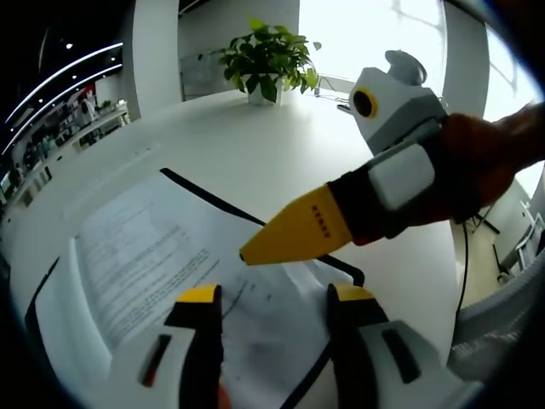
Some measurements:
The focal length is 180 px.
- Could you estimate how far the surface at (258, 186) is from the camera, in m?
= 0.226
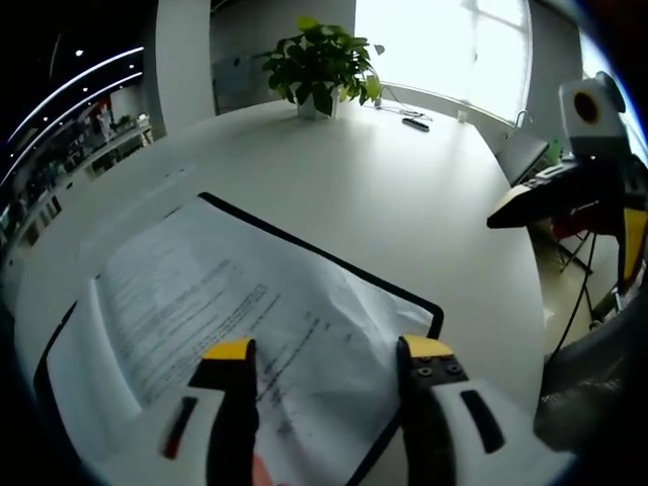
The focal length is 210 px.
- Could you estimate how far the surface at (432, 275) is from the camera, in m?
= 0.172
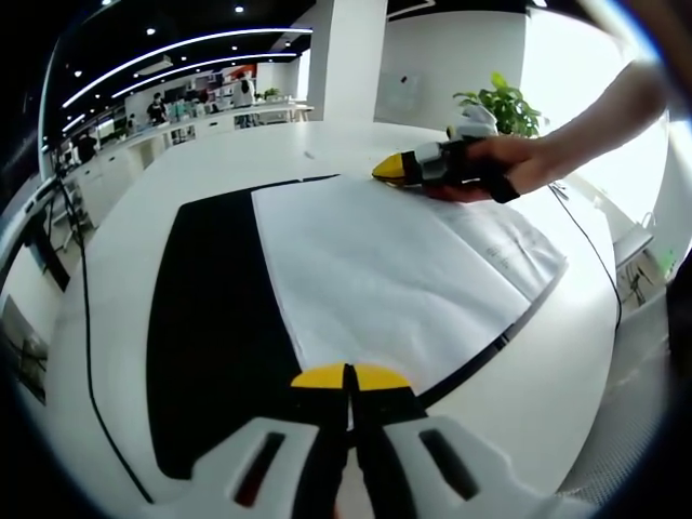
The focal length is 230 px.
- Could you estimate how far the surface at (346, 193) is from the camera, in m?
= 0.285
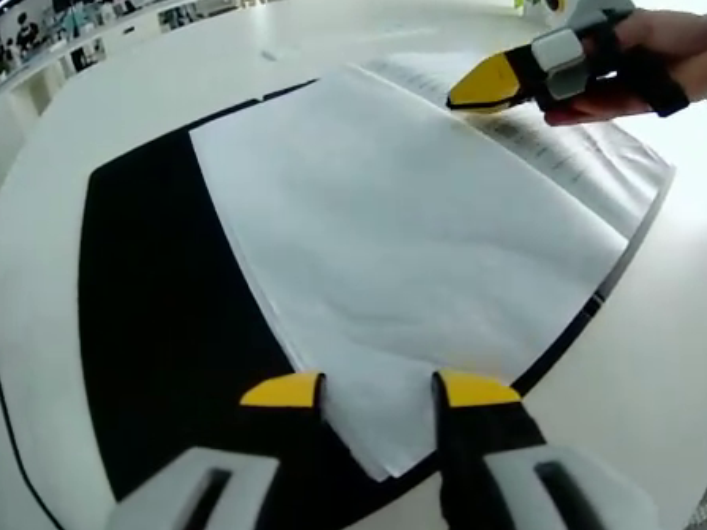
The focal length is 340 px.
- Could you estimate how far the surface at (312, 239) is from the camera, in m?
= 0.175
